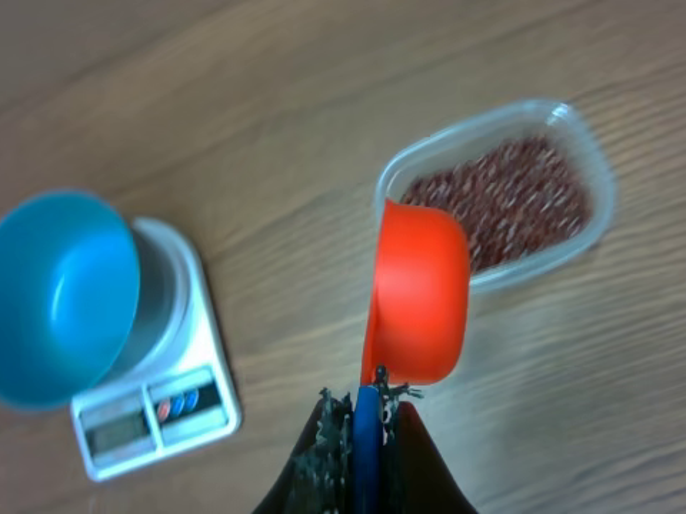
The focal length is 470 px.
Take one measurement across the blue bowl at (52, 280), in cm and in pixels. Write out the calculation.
True span: about 16.8 cm
Opposite edges: (8, 403), (91, 196)
Span in pixels = sqrt((91 - 8)^2 + (403 - 196)^2) = 223 px
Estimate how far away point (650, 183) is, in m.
0.372
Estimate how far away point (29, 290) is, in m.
0.408
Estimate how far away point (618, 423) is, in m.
0.345
